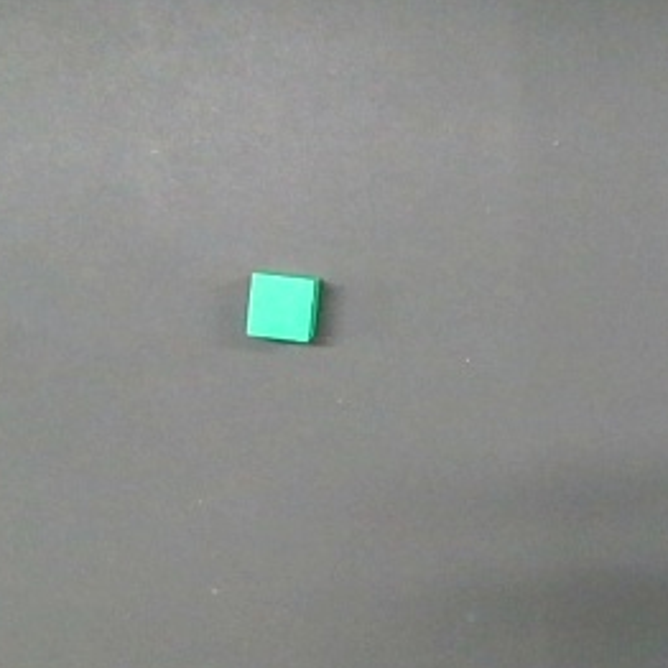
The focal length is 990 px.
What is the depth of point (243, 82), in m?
0.567
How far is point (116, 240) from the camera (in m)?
0.581
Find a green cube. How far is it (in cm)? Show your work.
Position in the image: (281, 312)
Edge pixels: (251, 304), (317, 311)
Size in the image = √((317 - 251)² + (311 - 304)²) = 66 px
True size ≈ 3.8 cm
Depth = focal length · true size / size in the image = 990 · 3.8 / 66 = 57.0 cm
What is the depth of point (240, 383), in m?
0.595
